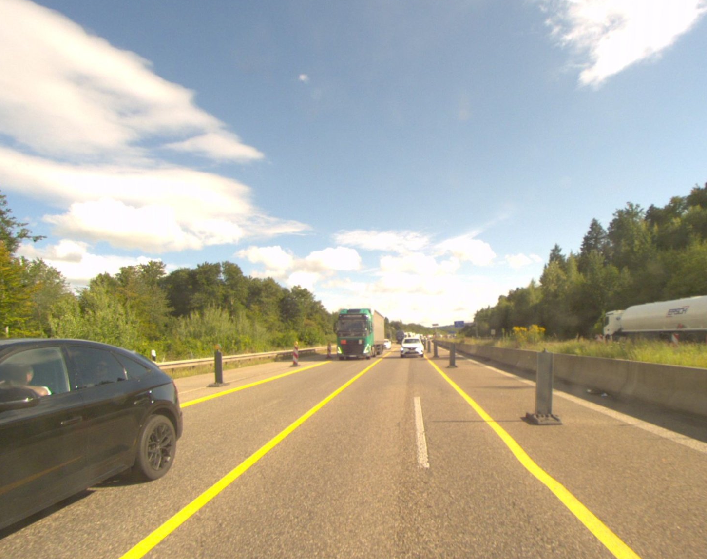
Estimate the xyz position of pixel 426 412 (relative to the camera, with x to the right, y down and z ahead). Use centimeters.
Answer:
(162, 289, 925)

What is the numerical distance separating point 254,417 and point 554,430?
6.18 m

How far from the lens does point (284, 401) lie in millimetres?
11897

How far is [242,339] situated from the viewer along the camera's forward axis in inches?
2276

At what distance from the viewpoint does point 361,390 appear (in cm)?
1377

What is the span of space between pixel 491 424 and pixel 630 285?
57.3m

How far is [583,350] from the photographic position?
1419 centimetres

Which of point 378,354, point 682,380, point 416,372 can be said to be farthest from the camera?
point 378,354

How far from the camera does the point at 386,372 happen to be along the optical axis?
20144 millimetres

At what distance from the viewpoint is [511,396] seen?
1104 centimetres

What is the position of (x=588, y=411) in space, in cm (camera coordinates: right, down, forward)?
(488, 271, 842)

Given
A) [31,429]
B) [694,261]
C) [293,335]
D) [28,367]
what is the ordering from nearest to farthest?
[31,429], [28,367], [694,261], [293,335]

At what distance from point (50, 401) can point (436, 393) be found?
9.89m

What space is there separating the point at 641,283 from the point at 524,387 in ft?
139

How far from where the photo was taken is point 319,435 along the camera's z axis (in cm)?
748

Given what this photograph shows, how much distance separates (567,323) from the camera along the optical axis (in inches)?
2646

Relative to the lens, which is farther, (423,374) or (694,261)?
(694,261)

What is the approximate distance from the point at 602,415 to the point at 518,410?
1.65 m

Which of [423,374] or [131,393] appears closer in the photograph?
[131,393]

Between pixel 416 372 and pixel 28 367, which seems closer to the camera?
pixel 28 367

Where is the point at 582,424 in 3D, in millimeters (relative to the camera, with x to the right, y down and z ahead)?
(4104, 2555, 7244)

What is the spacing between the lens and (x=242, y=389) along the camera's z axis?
50.2 ft

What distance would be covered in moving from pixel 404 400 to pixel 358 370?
37.2 ft
